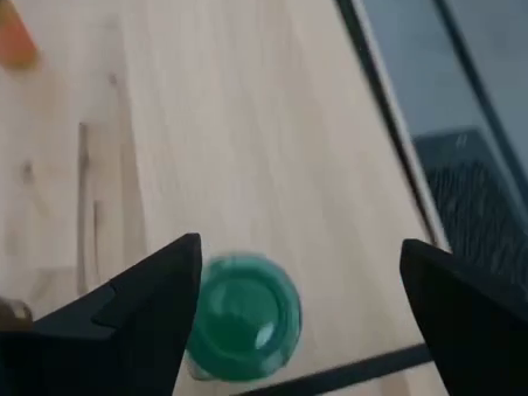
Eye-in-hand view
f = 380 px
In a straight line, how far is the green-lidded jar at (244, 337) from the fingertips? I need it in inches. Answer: 1.7 inches
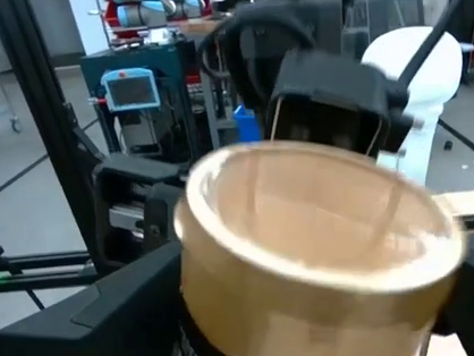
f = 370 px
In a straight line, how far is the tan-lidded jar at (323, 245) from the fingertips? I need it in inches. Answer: 0.5 inches
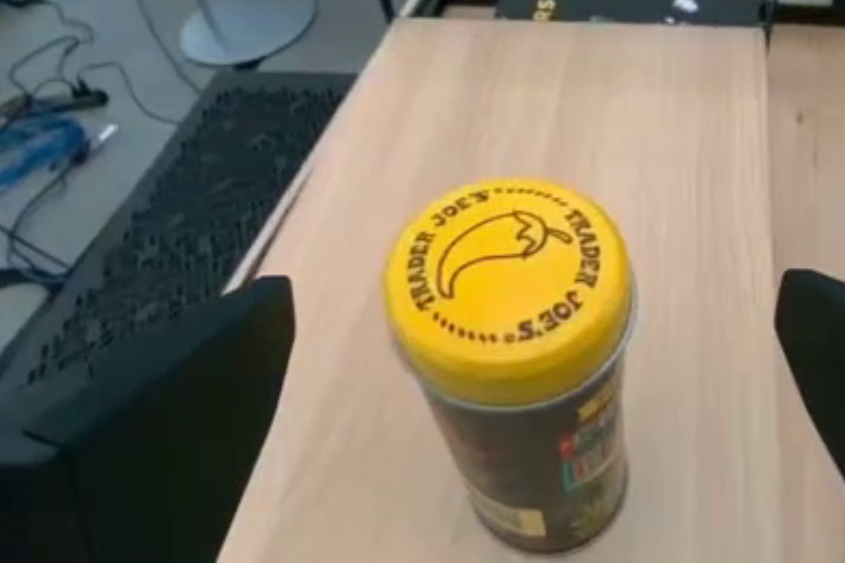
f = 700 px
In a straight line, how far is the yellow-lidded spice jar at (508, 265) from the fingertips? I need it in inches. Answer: 0.9 inches
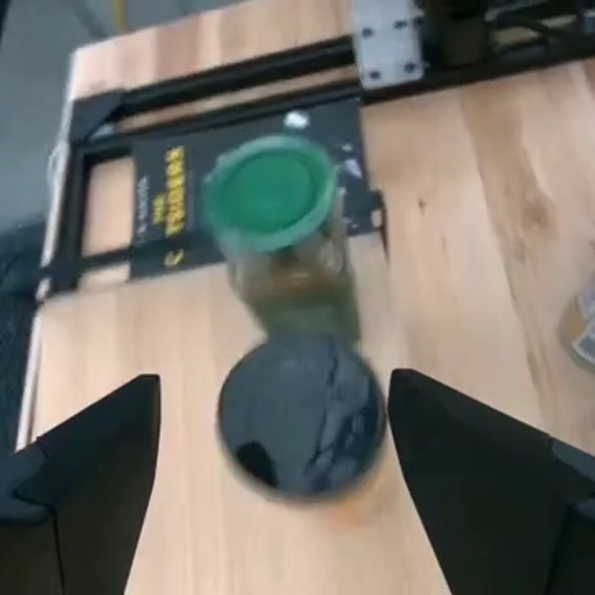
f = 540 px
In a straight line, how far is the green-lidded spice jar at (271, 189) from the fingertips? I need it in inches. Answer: 3.3 inches
